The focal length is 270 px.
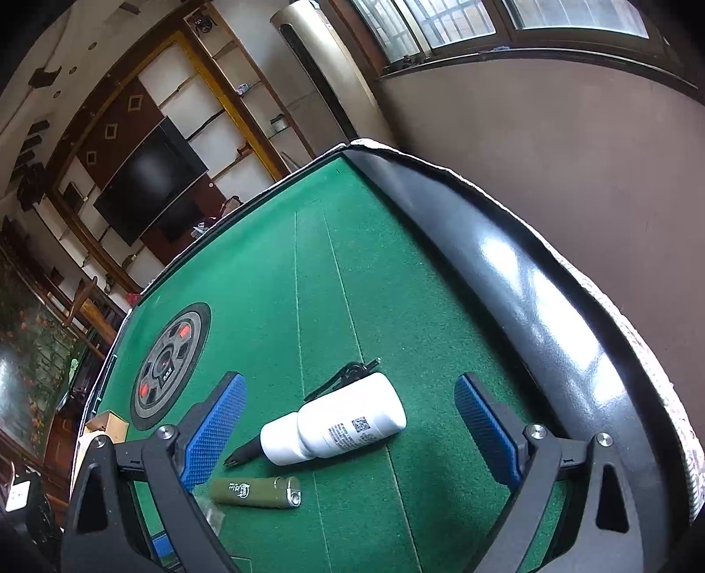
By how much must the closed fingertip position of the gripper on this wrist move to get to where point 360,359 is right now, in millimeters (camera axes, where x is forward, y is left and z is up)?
(51, -6, -6)

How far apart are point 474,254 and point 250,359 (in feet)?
0.698

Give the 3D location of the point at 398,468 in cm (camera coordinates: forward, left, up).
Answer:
(11.9, -2.5, -8.9)

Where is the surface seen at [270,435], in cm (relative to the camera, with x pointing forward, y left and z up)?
(13.2, 4.4, -7.7)

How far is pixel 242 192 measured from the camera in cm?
226.4

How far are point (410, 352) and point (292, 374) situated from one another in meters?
0.094

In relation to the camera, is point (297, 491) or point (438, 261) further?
point (438, 261)

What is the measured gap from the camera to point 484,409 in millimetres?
80

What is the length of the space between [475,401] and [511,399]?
0.151 feet

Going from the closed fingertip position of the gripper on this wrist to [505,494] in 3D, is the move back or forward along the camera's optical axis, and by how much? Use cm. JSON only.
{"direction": "back", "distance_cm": 4.5}

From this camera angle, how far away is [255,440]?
0.532 feet

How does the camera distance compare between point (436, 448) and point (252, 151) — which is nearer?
point (436, 448)

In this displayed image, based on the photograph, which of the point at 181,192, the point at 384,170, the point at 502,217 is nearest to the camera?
the point at 502,217

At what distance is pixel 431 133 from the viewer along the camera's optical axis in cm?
138.3

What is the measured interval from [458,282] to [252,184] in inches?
98.48

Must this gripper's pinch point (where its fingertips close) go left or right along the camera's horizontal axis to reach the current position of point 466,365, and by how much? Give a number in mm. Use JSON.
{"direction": "right", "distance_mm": 64}

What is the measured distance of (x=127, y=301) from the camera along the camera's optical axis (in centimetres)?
238.2

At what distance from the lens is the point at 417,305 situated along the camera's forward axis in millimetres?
187

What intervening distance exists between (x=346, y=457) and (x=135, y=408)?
0.378m

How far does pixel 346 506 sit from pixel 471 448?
2.89 inches

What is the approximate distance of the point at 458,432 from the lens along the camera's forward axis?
0.118 meters

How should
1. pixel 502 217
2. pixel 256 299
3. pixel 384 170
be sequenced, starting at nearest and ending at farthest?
1. pixel 502 217
2. pixel 256 299
3. pixel 384 170

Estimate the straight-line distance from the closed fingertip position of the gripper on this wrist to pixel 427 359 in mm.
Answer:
52

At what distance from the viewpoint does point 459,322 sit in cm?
16.0

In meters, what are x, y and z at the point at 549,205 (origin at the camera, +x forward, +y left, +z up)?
(0.783, -0.753, 0.348)

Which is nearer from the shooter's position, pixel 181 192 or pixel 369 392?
pixel 369 392

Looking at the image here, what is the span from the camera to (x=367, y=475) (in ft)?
0.408
